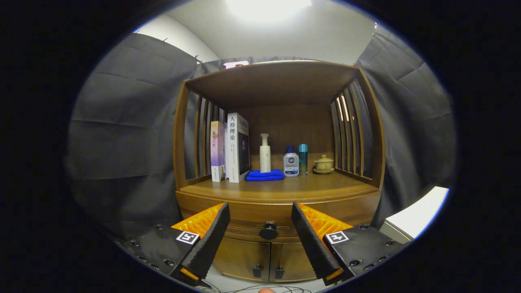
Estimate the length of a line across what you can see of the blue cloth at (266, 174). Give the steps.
Real size ≈ 12.7 cm
Edge pixels: (247, 176), (283, 174)
Size in pixels = √((283 - 247)² + (176 - 174)²) = 36 px
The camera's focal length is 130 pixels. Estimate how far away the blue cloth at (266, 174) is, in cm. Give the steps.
Distance = focal length × real size / size in pixels = 130 × 12.7 / 36 = 45.9 cm
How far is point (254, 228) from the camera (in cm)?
26.3
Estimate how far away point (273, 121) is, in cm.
64.1
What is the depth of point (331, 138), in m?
0.581
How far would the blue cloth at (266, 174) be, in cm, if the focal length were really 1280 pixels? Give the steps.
Distance = focal length × real size / size in pixels = 1280 × 12.7 / 36 = 451.6 cm
